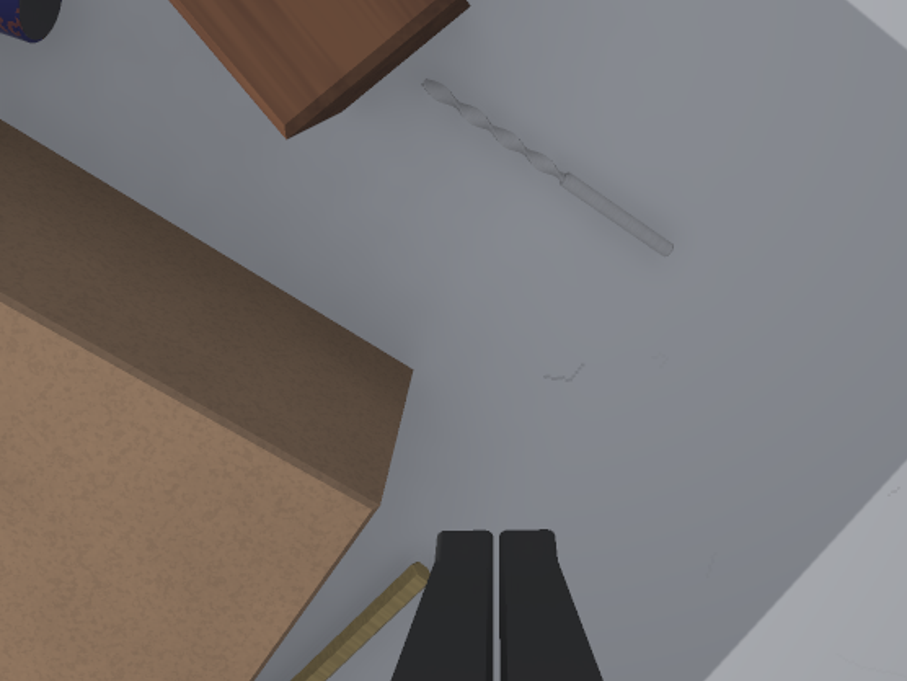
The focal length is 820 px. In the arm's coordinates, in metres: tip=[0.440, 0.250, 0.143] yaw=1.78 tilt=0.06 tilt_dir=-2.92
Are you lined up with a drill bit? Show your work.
Drill bit: at (550, 169)
Where the gripper would land: (495, 357)
Gap right in the picture ≈ 0.010 m
Gap up in the picture ≈ 0.039 m
Picture right, in the arm's axes = (cos(yaw), sin(yaw)) = (cos(1.78), sin(1.78)) = (-0.208, 0.978)
Picture up, in the arm's axes = (-sin(yaw), cos(yaw)) = (-0.978, -0.208)
Move = gap right · picture right + gap up · picture up = 0.010 · (-0.208, 0.978) + 0.039 · (-0.978, -0.208) = (-0.040, 0.002) m
New position = tip + move = (0.440, 0.250) + (-0.040, 0.002) = (0.400, 0.252) m
Length of the move = √((-0.040)² + 0.002²) = 0.040 m
Lined up (within 0.02 m)? 0.040 ≥ 0.02, so no
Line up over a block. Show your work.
Block: at (299, 2)
Where the gripper would land: (495, 357)
Gap right in the picture ≈ -0.025 m
Gap up in the picture ≈ 0.067 m
Picture right, in the arm's axes = (cos(yaw), sin(yaw)) = (cos(1.78), sin(1.78)) = (-0.208, 0.978)
Picture up, in the arm's axes = (-sin(yaw), cos(yaw)) = (-0.978, -0.208)
Move = gap right · picture right + gap up · picture up = -0.025 · (-0.208, 0.978) + 0.067 · (-0.978, -0.208) = (-0.060, -0.038) m
New position = tip + move = (0.440, 0.250) + (-0.060, -0.038) = (0.380, 0.212) m
Length of the move = √((-0.060)² + (-0.038)²) = 0.071 m
Lined up before moving (within 0.02 m)? 0.071 ≥ 0.02, so no
